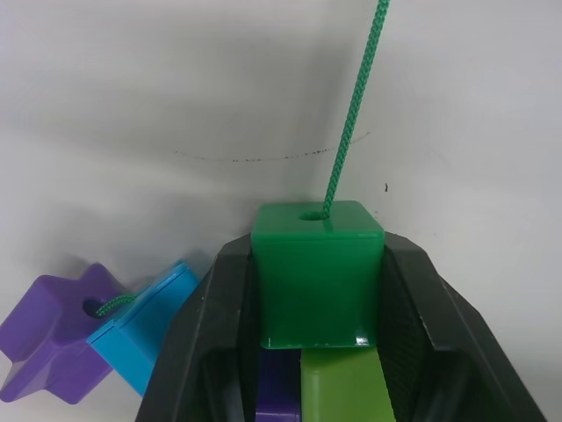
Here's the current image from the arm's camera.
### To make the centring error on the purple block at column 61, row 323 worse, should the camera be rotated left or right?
right

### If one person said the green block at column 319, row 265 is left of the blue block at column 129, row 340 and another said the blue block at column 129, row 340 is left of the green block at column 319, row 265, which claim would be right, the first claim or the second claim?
the second claim

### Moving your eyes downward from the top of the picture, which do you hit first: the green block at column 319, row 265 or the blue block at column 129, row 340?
the green block

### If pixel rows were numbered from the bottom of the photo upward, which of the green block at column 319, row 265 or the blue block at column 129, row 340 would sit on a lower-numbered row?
the blue block

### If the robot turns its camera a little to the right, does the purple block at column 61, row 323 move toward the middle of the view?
no

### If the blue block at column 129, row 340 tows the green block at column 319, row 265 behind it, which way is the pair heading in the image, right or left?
left

